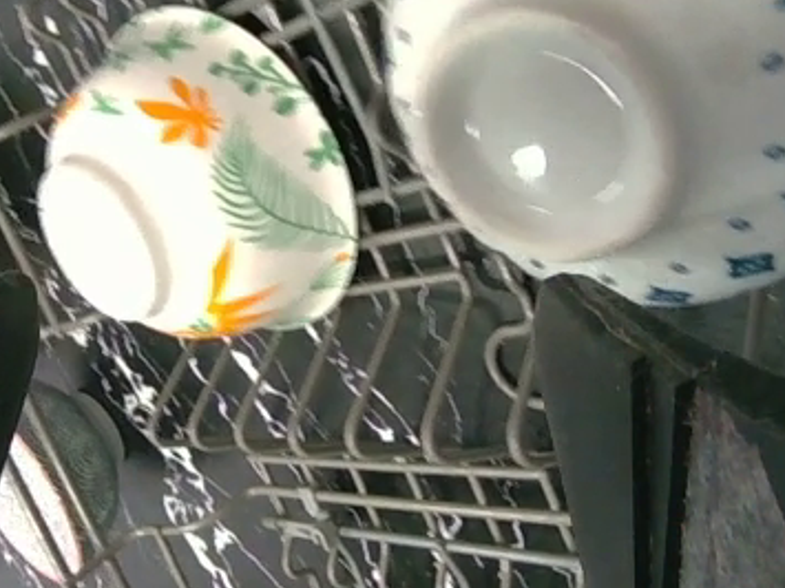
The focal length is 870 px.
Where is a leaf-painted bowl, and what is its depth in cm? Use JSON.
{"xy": [195, 202], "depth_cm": 25.0}
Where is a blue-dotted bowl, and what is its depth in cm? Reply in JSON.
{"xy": [682, 16], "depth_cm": 13.6}
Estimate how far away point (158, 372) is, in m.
0.419
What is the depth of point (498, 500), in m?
0.295
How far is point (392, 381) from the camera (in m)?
0.308
